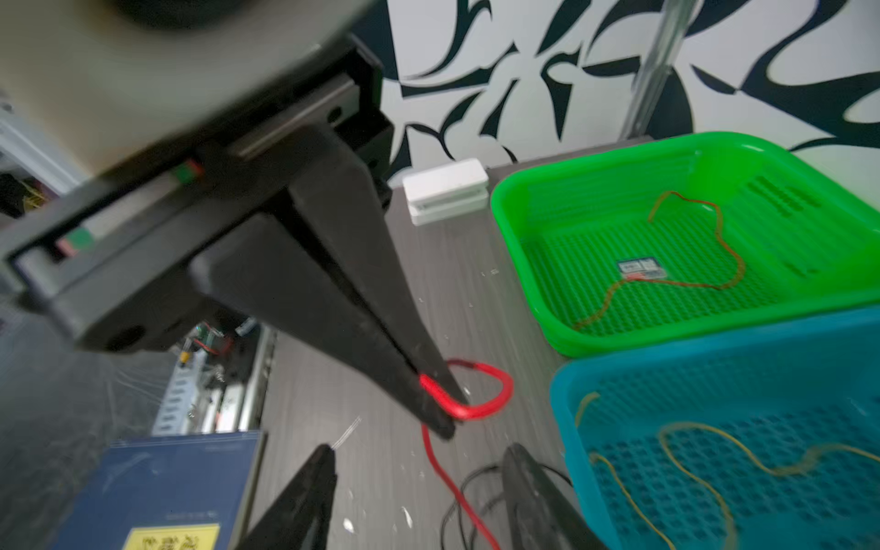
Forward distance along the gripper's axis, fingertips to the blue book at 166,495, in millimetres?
Around 132 millimetres forward.
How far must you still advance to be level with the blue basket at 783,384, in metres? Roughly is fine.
Looks like 0.17 metres.
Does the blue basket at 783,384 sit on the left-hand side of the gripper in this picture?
no
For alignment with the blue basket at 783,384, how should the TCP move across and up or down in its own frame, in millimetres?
The gripper should go 349 millimetres right and 133 millimetres down.
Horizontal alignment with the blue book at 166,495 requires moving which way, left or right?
Looks like left.
